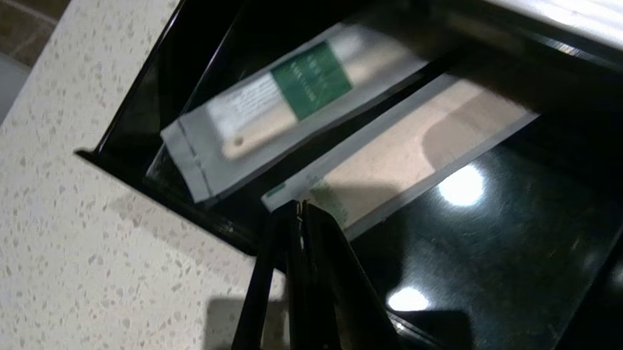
Could you tell me whether the green label at [313, 80] would fit into a gap 2 in wide?
[A] No [B] Yes
B
Distance, the flat beige packet at [415, 152] to the green label at [313, 80]?
[A] 2 in [B] 1 in [C] 3 in
A
Looking at this photo, what's the depth of the drawer at [508, 257]?
[A] 7 in [B] 13 in
A
Could you estimate how far the flat beige packet at [415, 152] is from the camera?
[A] 4 in [B] 2 in [C] 14 in [D] 7 in
D
